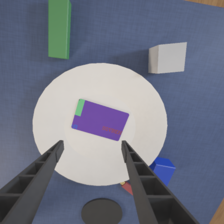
Of the cube at column 167, row 58 and the card, which do my fingertips lie closer to?
1. the card 2. the cube
1.
How far ahead along the tool axis is the block at column 58, row 28 from the TCP?
1. 0.037 m 2. 0.062 m
2.
Before grasping the coaster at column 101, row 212, what lateral and vertical alignment move is needed?
1. right by 0.012 m / down by 0.214 m 2. right by 0.012 m / up by 0.214 m
1.
Question for the scene: gripper goes 0.05 m ahead in its facing direction — is the coaster still beyond it?
1. No 2. Yes
2.
Is it an upward or downward move in the gripper's image to point at the block at column 58, row 28?
1. down 2. up
2.
Left/right offset of the block at column 58, row 28 with respect to the end effector?
1. right by 0.045 m 2. left by 0.045 m
2.
